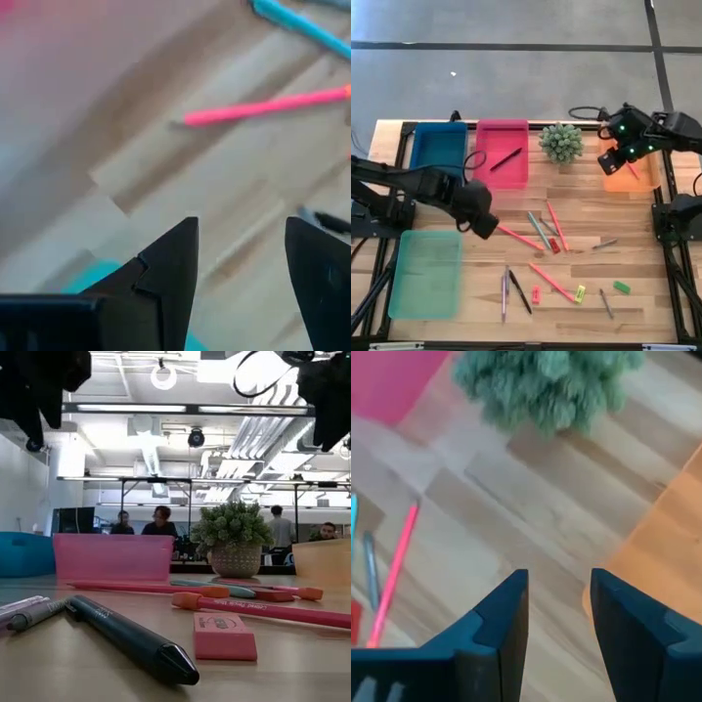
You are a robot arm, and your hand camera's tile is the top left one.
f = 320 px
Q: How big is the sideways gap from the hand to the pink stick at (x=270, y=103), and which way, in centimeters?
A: 3.4 centimeters right
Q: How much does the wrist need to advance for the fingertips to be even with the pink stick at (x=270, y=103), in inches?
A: 7.1 inches
